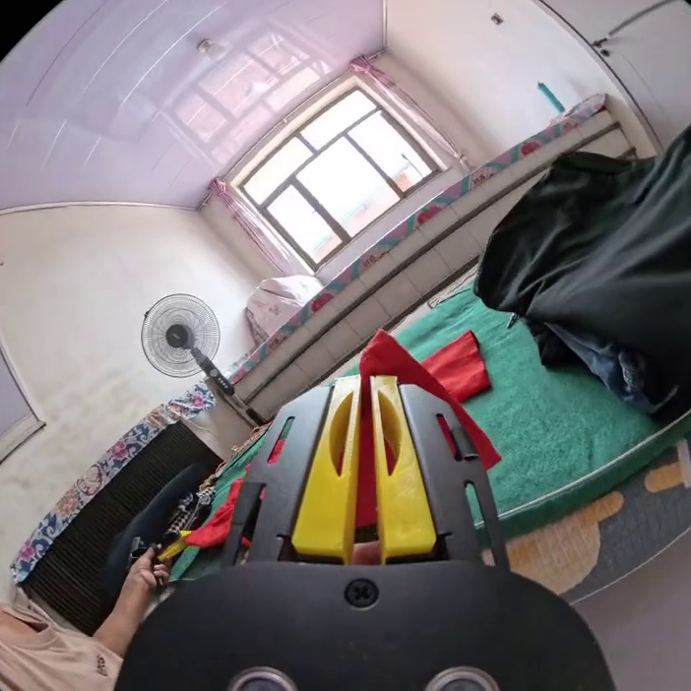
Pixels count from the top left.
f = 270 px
Q1. distance camera pixel (267, 358)
(A) 9.0 ft (B) 5.5 ft
A1. A

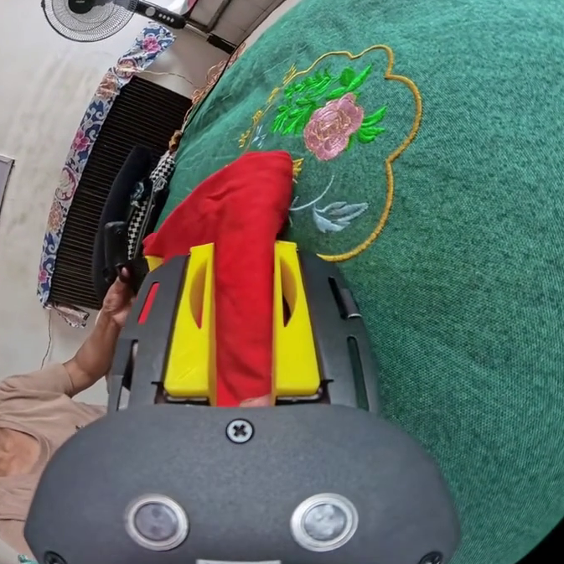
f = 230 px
Q2. distance camera pixel (157, 170)
(A) 1.6 ft (B) 3.4 ft
A2. B

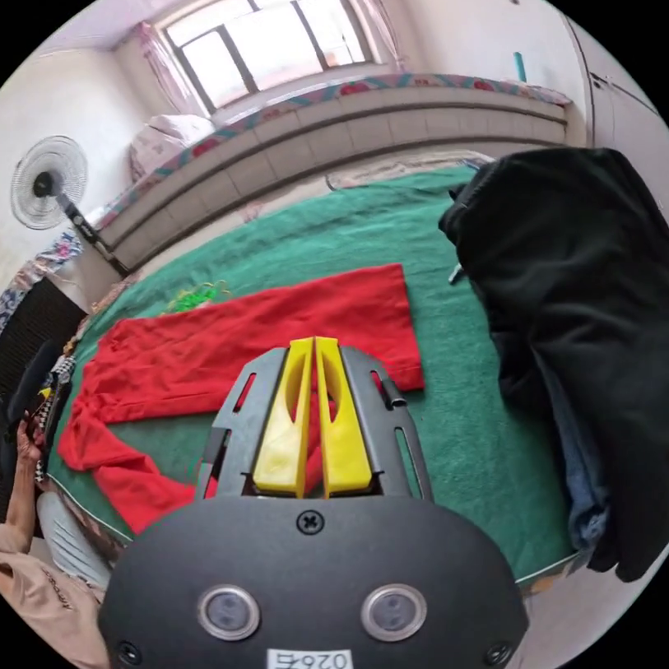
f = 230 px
Q3. distance camera pixel (194, 323)
(A) 3.5 ft (B) 6.7 ft (C) 1.9 ft
A3. C

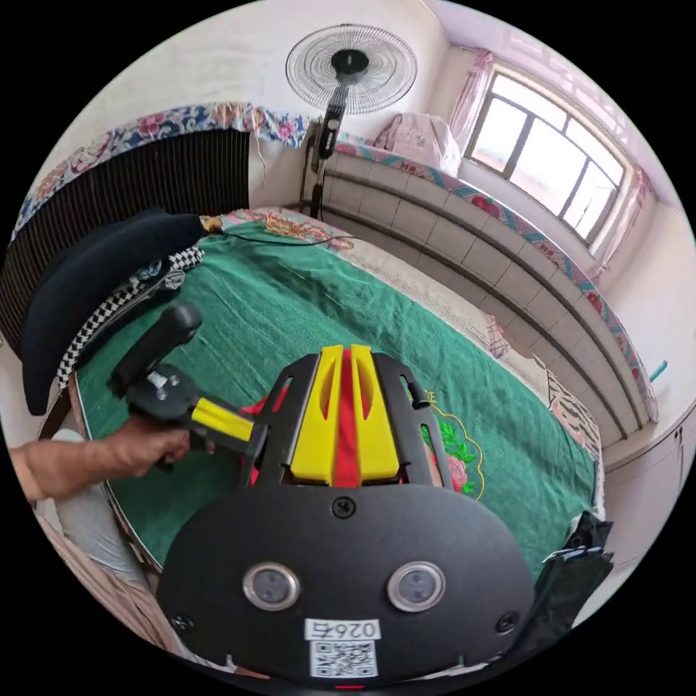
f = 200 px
Q4. distance camera pixel (354, 176)
(A) 4.3 ft (B) 8.4 ft
A4. A

